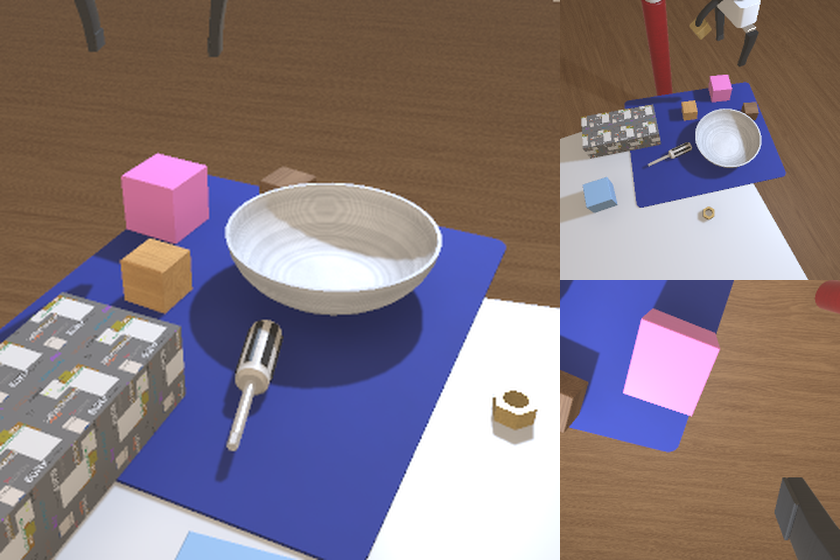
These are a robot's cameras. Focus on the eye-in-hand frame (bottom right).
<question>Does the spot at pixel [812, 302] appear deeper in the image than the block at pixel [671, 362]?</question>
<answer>Yes.</answer>
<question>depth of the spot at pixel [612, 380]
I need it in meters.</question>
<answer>0.241 m.</answer>
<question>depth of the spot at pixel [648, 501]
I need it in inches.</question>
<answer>56.3 in.</answer>
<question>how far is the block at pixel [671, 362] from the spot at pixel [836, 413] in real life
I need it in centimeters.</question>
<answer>119.0 cm.</answer>
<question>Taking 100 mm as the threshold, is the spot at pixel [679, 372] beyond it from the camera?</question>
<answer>Yes.</answer>
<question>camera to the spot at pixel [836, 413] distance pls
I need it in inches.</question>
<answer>47.3 in.</answer>
